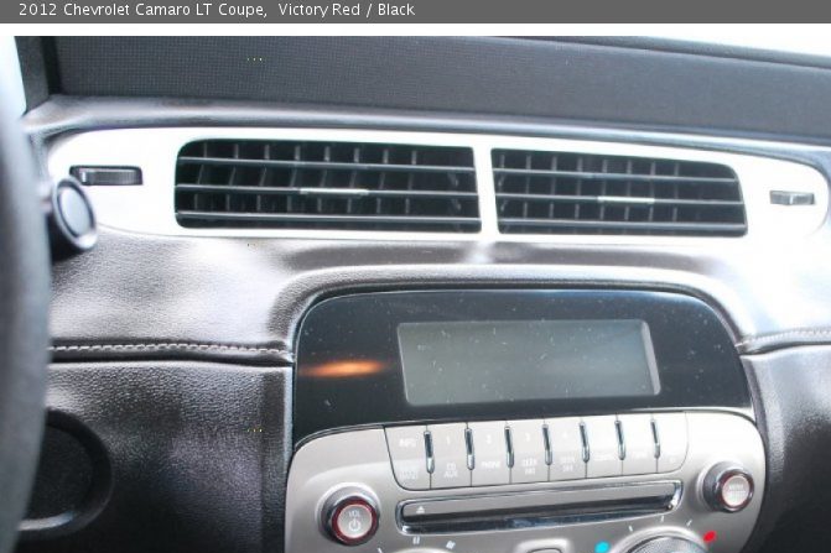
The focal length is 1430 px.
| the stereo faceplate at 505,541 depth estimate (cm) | 71.3 |
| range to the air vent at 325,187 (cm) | 70.5 |
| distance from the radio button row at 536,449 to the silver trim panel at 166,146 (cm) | 22.9 |
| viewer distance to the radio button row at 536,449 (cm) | 69.8 |
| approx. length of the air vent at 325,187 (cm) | 14.8 |
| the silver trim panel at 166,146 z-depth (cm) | 68.2 |
